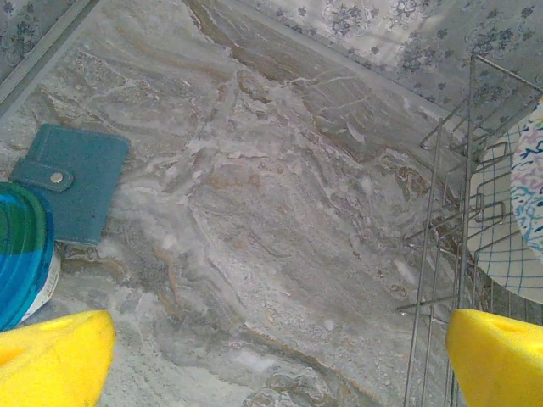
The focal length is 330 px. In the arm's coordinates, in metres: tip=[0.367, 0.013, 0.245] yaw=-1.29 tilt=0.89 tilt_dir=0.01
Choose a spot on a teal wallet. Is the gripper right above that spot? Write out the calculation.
Teal wallet: at (72, 165)
Where the gripper would land: (199, 338)
Gap right in the image ≈ -0.126 m
Gap up in the image ≈ 0.141 m
Image right, in the arm's axes = (cos(yaw), sin(yaw)) = (cos(-1.29), sin(-1.29)) = (0.277, -0.961)
Image up, in the arm's axes = (-sin(yaw), cos(yaw)) = (0.961, 0.277)
Move = gap right × image right + gap up × image up = -0.126 × (0.277, -0.961) + 0.141 × (0.961, 0.277) = (0.101, 0.160) m
New position = tip + move = (0.367, 0.013) + (0.101, 0.160) = (0.468, 0.173) m
Length of the move = √(0.101² + 0.160²) = 0.189 m
Lined up (within 0.02 m)? 0.189 ≥ 0.02, so no
